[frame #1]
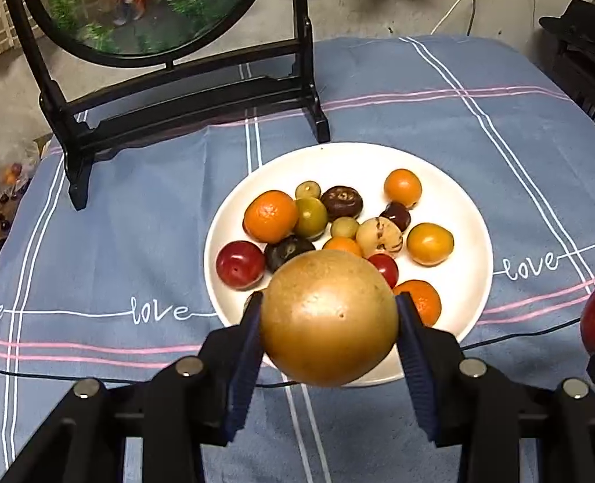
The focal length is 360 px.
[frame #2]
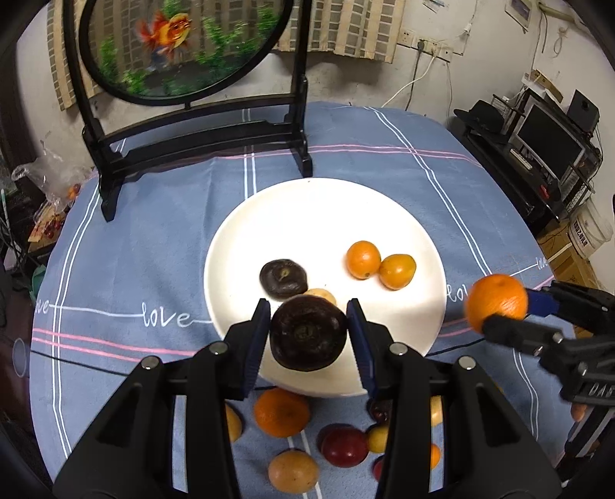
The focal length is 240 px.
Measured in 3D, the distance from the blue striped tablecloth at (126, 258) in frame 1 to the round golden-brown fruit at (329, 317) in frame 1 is 31.6 centimeters.
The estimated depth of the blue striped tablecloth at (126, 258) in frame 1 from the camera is 35.1 centimeters.
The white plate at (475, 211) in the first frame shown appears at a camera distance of 30.7 centimeters.
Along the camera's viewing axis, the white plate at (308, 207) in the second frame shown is 29.7 centimeters out.
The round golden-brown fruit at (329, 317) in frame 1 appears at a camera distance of 10.0 centimeters.
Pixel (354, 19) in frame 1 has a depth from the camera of 95.1 centimeters.
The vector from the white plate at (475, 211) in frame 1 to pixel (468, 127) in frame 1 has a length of 16.6 centimeters.
